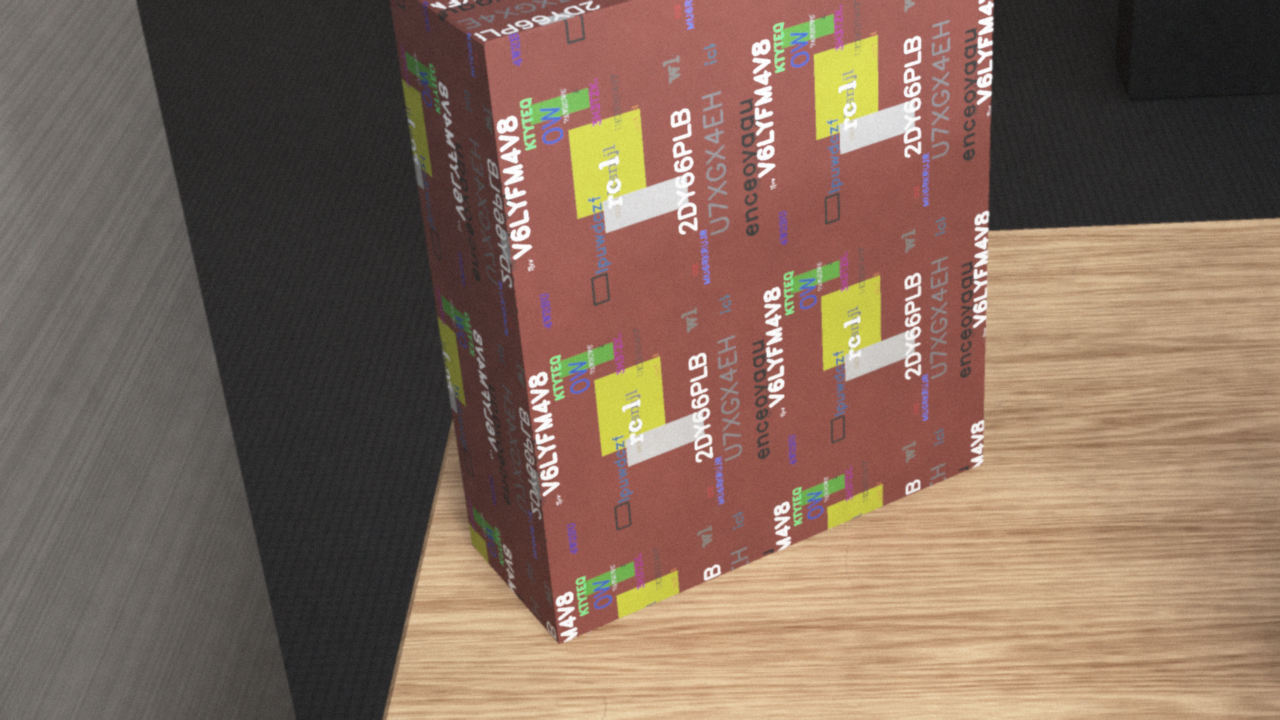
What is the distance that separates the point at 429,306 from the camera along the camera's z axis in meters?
2.216

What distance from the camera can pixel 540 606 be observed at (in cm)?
62.9

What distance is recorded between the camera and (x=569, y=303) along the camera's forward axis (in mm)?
568

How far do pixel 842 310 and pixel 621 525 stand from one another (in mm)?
99

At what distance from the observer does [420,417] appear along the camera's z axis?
201.8cm

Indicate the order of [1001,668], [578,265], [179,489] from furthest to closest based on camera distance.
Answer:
[179,489], [1001,668], [578,265]

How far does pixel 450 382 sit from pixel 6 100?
19.0 cm

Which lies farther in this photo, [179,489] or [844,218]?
[179,489]

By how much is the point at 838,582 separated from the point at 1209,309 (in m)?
0.227

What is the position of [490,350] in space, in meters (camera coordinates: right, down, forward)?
(-0.046, -0.003, 0.591)

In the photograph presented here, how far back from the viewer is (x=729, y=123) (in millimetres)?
569

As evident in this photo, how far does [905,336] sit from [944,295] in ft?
0.062

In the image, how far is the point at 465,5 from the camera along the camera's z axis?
54.1 centimetres

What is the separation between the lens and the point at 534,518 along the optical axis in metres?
0.605

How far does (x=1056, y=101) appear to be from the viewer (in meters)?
2.557

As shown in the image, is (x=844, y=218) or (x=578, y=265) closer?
(x=578, y=265)

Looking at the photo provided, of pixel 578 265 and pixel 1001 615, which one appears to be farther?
pixel 1001 615

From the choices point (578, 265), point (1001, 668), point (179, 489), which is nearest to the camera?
point (578, 265)

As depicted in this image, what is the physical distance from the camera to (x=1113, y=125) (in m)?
2.483

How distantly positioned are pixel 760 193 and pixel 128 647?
34.8cm

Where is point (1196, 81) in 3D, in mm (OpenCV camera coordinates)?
(723, -362, 2518)

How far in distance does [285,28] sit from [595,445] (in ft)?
8.235

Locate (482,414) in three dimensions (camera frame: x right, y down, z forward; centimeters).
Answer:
(-5.0, 1.7, 61.7)
